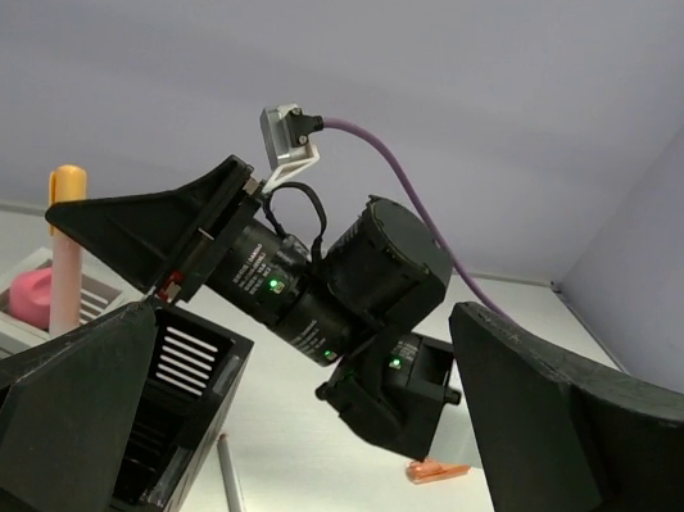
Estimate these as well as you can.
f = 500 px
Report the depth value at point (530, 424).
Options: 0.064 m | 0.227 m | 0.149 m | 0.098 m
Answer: 0.098 m
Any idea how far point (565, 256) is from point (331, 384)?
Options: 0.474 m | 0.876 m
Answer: 0.876 m
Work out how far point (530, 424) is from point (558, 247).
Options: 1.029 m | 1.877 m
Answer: 1.029 m
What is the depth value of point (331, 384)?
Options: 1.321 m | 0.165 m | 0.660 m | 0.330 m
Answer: 0.330 m
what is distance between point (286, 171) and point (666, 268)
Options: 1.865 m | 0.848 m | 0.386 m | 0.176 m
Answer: 0.848 m
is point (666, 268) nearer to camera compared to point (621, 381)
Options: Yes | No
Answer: No
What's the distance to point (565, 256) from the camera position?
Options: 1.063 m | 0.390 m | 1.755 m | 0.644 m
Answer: 1.063 m
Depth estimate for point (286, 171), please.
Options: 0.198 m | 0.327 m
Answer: 0.327 m
